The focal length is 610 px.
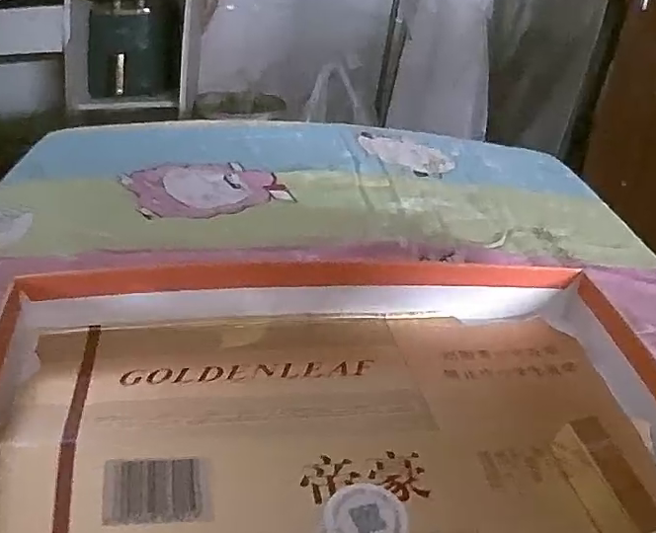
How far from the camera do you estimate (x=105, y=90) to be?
5.289 feet

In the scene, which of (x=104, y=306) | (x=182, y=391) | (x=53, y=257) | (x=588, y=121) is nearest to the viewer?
(x=182, y=391)

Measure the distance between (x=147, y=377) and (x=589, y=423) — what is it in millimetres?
202

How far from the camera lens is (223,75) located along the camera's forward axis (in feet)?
6.50

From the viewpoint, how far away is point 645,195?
0.91 meters

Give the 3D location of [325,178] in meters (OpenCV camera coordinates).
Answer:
(-0.002, -0.070, 0.479)

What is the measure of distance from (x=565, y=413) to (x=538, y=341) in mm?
56

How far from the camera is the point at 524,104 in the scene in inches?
61.39

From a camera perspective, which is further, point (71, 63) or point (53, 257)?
point (71, 63)

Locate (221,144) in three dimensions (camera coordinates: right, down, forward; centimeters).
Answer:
(-9.5, -11.2, 53.5)

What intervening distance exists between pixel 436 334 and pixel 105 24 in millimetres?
1575

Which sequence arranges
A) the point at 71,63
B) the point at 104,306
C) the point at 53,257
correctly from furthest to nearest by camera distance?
the point at 71,63 → the point at 53,257 → the point at 104,306

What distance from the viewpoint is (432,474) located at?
219 millimetres

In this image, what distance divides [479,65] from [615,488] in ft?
4.33

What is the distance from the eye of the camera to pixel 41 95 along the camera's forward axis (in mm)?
1741

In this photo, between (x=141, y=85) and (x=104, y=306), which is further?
(x=141, y=85)

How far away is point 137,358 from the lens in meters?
0.27

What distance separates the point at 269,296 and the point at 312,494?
4.52 inches

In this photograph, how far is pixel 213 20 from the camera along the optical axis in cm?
186.7

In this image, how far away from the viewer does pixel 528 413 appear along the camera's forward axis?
10.12 inches

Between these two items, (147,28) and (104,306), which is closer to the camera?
(104,306)

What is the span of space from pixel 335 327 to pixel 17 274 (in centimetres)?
19.1

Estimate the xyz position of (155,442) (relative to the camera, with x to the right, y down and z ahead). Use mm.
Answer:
(-67, 65, 218)
